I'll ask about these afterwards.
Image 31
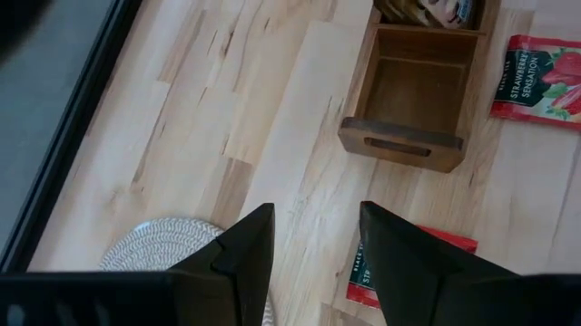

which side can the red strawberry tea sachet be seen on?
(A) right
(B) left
(A) right
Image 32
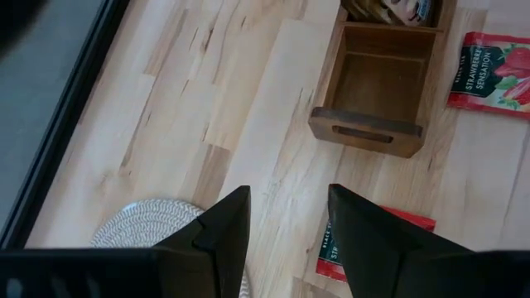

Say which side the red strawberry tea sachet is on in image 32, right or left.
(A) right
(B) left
(A) right
